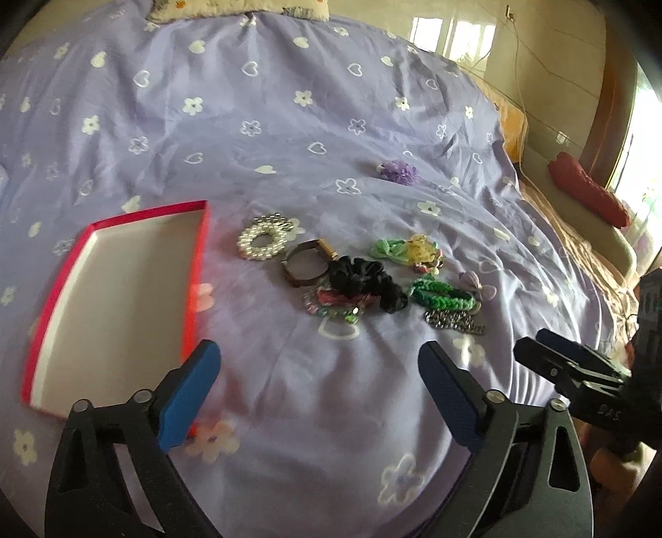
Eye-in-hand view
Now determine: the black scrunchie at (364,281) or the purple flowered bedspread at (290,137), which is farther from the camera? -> It would be the purple flowered bedspread.
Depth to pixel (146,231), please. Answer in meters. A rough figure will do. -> That's 0.30m.
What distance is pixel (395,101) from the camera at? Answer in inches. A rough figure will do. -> 20in, roughly.
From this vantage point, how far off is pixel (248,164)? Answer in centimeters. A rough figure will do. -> Somewhere near 41cm.
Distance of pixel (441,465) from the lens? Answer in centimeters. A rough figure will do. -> 14cm, roughly.
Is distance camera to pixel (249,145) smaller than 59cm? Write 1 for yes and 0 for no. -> 1
